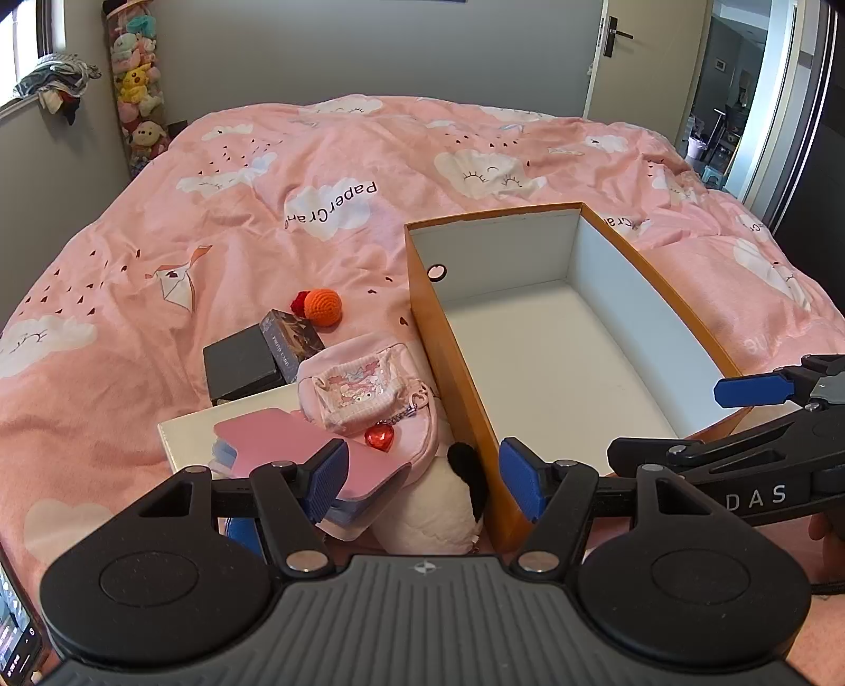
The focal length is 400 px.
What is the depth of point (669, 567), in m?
0.051
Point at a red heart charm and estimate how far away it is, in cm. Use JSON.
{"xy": [379, 438], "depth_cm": 24.1}
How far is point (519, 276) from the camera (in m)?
0.454
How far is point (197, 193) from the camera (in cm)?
56.9
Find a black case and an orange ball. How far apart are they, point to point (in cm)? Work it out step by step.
Black case: pixel (243, 364), depth ≈ 33.4 cm
Orange ball: pixel (324, 305), depth ≈ 38.9 cm
Offset across the image ≈ 8.6 cm
Depth offset = 38.9 - 33.4 = 5.5 cm
Distance = √(offset across the image² + depth offset²) = √(8.6² + 5.5²) = 10.2 cm
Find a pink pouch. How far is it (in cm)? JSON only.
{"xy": [370, 386], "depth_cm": 26.3}
